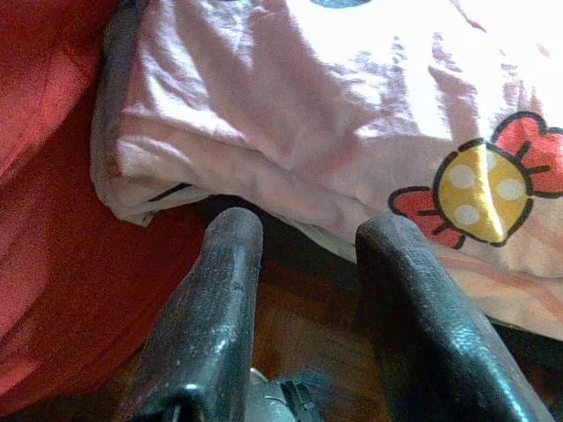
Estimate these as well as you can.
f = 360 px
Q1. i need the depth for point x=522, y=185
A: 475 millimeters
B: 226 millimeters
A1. B

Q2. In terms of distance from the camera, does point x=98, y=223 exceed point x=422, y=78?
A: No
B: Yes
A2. B

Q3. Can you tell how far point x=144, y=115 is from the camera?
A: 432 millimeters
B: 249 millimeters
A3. B

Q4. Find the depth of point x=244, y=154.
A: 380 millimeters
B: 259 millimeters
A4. B

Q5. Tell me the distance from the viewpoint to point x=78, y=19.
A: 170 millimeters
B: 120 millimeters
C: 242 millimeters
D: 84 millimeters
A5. C

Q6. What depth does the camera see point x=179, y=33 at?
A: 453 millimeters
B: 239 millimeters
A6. B

